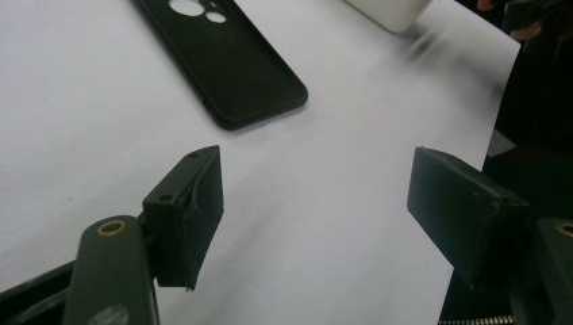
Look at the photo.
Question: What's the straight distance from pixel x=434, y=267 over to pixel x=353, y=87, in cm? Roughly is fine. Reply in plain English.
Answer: In the real scene, pixel x=434, y=267 and pixel x=353, y=87 are separated by 16 cm, point to point.

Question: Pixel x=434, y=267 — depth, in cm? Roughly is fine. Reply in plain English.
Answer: The camera is separated from pixel x=434, y=267 by 19 cm.

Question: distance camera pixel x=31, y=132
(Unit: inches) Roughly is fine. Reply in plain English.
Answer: Pixel x=31, y=132 sits 6 in from the camera.

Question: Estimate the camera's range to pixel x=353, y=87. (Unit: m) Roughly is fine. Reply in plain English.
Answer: The camera is separated from pixel x=353, y=87 by 0.26 m.

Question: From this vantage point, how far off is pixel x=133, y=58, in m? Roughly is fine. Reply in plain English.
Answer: The range from the camera to pixel x=133, y=58 is 0.20 m.

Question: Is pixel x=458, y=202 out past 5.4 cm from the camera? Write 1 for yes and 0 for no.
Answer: 1

